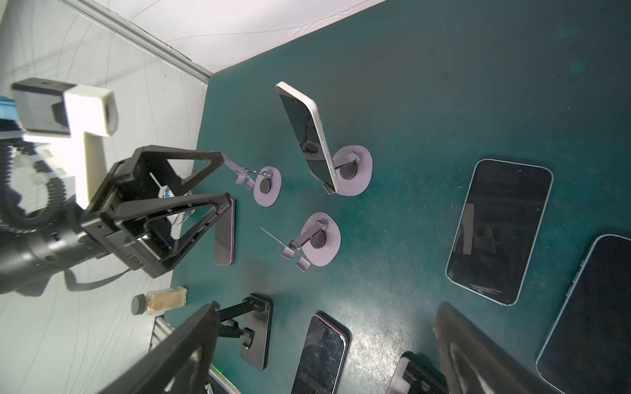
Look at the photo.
What's the straight-line gap from fingertip to the lilac round-based phone stand at (320, 256) (mm)? Tell me briefly.
Answer: Close to 297 mm.
